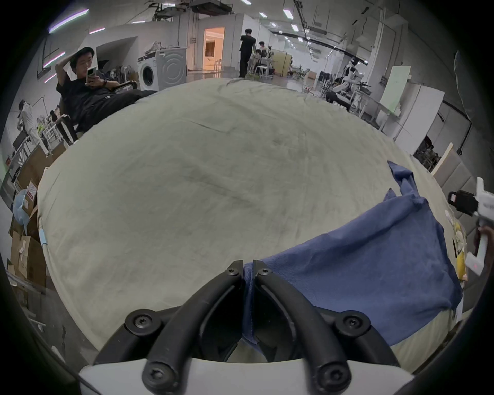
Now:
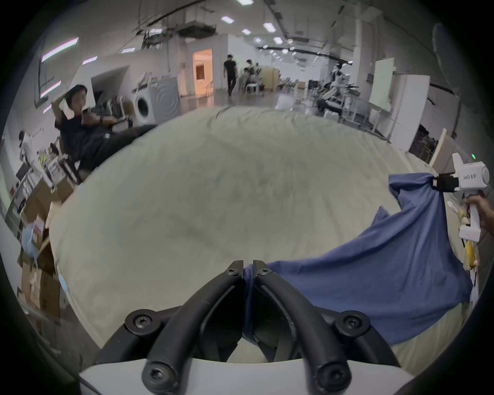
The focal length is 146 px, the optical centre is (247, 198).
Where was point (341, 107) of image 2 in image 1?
[349, 102]
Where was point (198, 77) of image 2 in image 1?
[207, 54]
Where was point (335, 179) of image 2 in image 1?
[348, 154]
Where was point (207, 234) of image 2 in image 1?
[215, 180]
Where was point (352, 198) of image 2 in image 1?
[364, 174]
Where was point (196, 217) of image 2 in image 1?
[203, 163]
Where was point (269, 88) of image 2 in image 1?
[279, 73]
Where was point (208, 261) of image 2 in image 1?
[214, 209]
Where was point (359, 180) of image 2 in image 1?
[369, 161]
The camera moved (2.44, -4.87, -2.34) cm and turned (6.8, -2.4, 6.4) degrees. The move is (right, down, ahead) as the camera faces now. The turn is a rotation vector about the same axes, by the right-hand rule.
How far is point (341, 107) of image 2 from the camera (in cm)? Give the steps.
Match in image 1: (349, 102)
Lens distortion: too large to triangulate
Depth ~ 274.9 cm
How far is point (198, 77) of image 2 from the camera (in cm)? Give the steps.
Match in image 1: (207, 54)
Lens distortion: too large to triangulate
Depth ~ 515.8 cm
